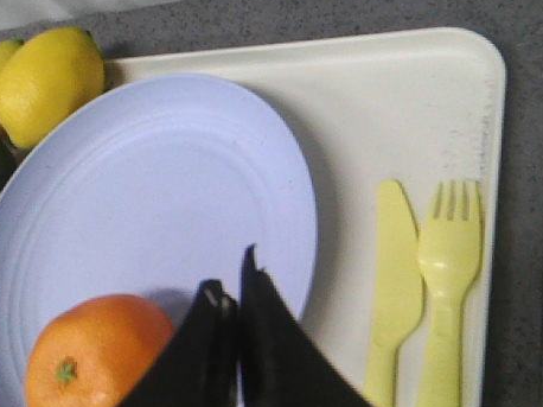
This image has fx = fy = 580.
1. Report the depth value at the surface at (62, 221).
38 cm
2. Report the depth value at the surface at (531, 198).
27 cm
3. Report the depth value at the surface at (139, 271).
34 cm
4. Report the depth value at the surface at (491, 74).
29 cm
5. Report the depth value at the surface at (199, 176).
34 cm
